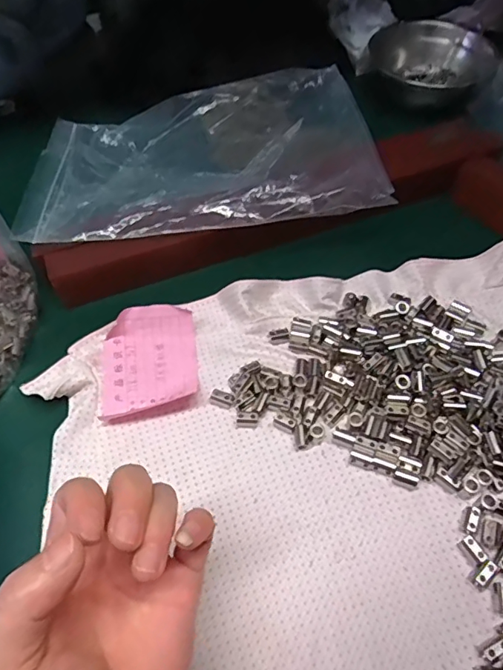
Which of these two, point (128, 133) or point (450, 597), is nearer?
point (450, 597)

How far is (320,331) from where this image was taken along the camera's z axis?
359 mm

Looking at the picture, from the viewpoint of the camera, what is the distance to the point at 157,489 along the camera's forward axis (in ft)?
0.70

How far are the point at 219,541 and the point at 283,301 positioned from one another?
180 millimetres

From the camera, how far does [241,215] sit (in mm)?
368

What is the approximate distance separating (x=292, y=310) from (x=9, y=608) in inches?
10.59

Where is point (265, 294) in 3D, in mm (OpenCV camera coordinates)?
(11, -31, 376)

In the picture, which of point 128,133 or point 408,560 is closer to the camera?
point 408,560

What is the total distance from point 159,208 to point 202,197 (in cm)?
3.7

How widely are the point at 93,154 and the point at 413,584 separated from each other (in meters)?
0.43

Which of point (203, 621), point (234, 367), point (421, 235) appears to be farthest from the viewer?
point (421, 235)

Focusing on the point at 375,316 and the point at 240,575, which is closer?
the point at 240,575

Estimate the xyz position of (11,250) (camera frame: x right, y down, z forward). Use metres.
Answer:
(-0.188, -0.067, 0.385)

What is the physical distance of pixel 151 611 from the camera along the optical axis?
0.20 m

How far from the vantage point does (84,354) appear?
1.181ft

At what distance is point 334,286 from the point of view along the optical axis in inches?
14.68

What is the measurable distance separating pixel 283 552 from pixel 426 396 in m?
0.14

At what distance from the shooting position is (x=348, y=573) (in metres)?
0.28

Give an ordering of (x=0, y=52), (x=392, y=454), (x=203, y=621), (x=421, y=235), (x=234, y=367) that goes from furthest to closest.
(x=0, y=52) > (x=421, y=235) > (x=234, y=367) > (x=392, y=454) > (x=203, y=621)

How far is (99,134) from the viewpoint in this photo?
483mm

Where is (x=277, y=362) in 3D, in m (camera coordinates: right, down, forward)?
(0.019, 0.020, 0.355)

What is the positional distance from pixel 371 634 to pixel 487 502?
0.325 ft

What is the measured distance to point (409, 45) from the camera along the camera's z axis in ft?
1.68
